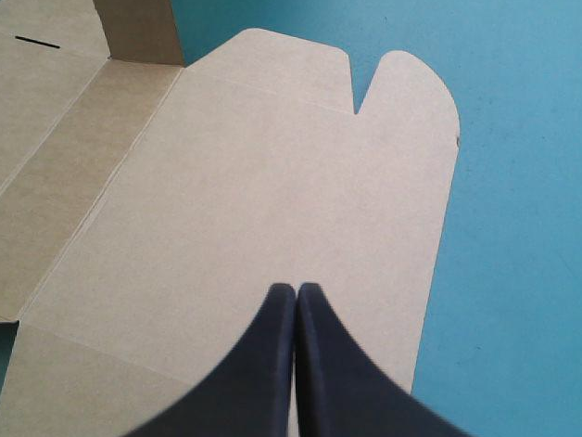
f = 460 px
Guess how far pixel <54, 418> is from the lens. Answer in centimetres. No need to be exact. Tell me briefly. Close to 31 centimeters.
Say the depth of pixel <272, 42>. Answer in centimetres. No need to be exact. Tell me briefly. Roughly 50 centimeters from the viewpoint.
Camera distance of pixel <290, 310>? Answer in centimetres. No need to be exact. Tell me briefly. Depth: 10 centimeters.
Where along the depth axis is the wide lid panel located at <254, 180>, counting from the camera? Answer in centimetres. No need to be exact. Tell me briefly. The depth is 41 centimeters.
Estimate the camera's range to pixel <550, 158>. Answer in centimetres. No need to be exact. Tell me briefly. The depth is 42 centimeters.
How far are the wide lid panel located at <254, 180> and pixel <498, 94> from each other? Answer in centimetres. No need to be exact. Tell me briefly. ~26 centimeters
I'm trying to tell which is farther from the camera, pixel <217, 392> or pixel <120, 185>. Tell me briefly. Looks like pixel <120, 185>.
